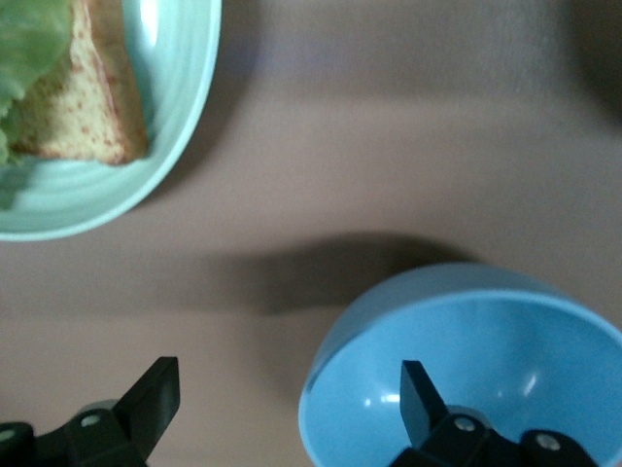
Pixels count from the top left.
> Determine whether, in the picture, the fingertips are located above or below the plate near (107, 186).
The fingertips appear below the plate near (107, 186) in the picture.
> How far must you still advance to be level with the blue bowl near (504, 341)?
Looks like 3.1 centimetres.
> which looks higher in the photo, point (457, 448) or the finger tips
The finger tips are higher in the photo.
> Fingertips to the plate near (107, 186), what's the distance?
The fingertips are 11.5 centimetres from the plate near (107, 186).
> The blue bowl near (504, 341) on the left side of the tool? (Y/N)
N
